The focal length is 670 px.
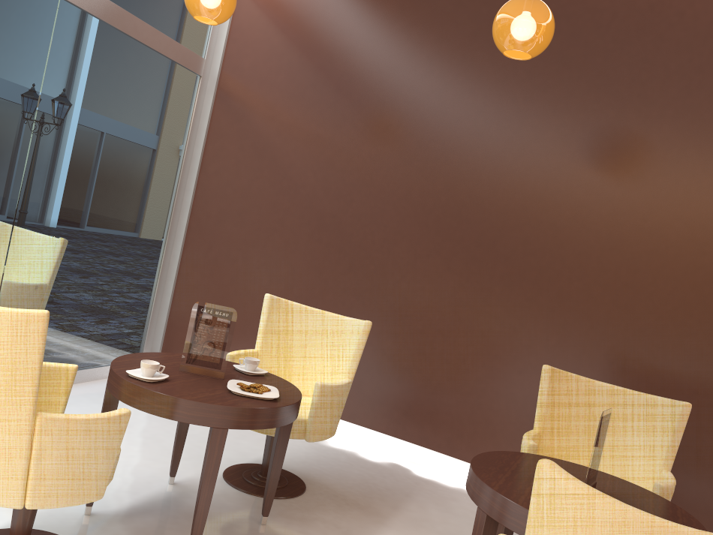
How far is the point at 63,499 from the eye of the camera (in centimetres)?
225

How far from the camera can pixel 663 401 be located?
133 inches

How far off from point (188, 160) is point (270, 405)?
324 centimetres

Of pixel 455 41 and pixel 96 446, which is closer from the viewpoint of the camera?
pixel 96 446

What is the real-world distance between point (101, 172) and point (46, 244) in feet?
2.13

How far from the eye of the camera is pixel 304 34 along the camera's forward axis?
17.4ft

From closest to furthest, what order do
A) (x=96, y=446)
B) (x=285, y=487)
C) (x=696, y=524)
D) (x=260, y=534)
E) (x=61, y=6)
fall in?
(x=96, y=446)
(x=696, y=524)
(x=260, y=534)
(x=285, y=487)
(x=61, y=6)

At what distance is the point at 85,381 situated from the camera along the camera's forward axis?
4.95m

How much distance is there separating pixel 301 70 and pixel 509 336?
2.64 metres

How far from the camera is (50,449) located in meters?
2.18

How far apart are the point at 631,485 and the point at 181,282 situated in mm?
3916

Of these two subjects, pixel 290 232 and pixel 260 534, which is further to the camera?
pixel 290 232

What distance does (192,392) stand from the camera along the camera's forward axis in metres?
2.79

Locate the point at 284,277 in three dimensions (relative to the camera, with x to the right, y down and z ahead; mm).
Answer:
(-568, 77, 5285)

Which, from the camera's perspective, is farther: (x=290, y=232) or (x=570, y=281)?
(x=290, y=232)

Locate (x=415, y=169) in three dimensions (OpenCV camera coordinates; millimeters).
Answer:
(438, -726, 4940)

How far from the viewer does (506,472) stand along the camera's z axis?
262cm

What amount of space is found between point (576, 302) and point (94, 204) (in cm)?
336

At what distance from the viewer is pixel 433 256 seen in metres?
4.85

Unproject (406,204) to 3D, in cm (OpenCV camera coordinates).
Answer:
(37, -47, 495)

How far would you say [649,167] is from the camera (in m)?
4.23

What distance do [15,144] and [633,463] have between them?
12.7ft

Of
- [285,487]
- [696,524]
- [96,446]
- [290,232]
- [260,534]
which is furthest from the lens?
[290,232]
